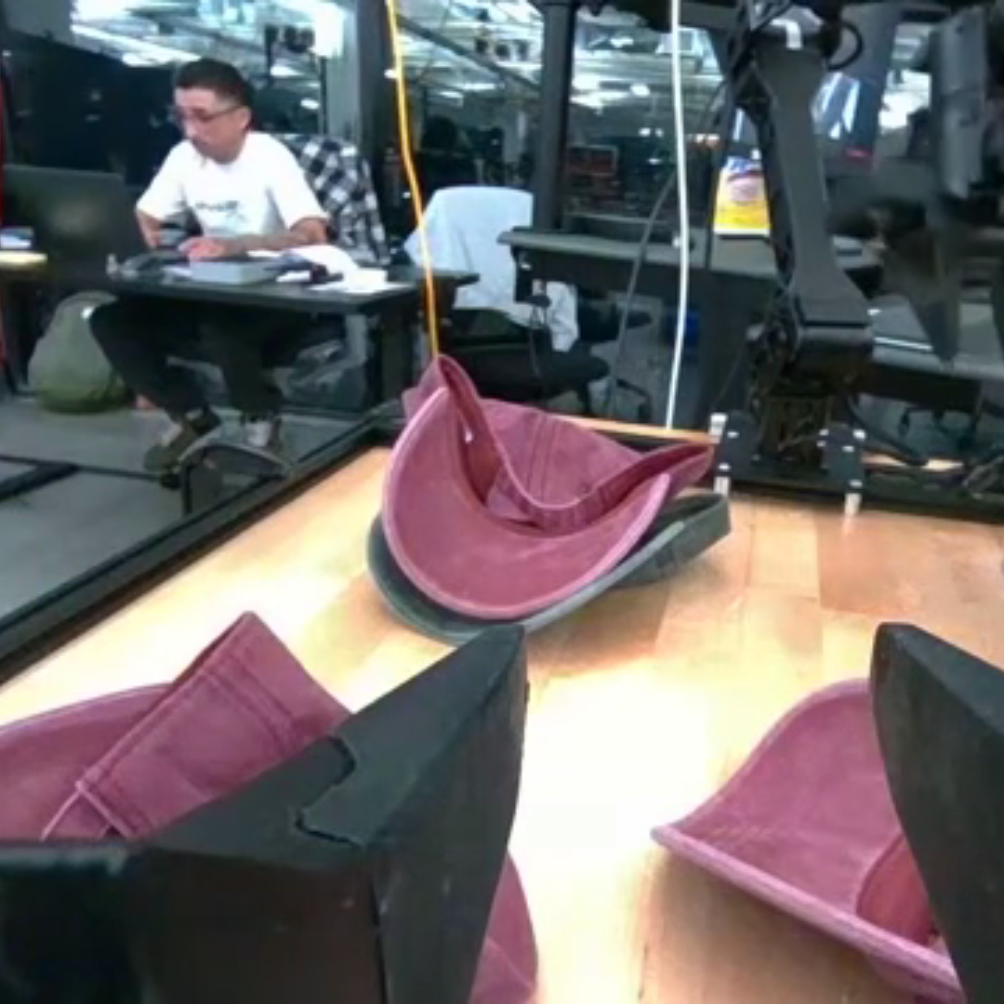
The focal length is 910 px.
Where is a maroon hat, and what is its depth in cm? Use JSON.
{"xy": [520, 500], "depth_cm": 58.8}
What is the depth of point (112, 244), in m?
2.303
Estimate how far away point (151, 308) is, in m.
2.675
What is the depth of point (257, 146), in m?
2.664
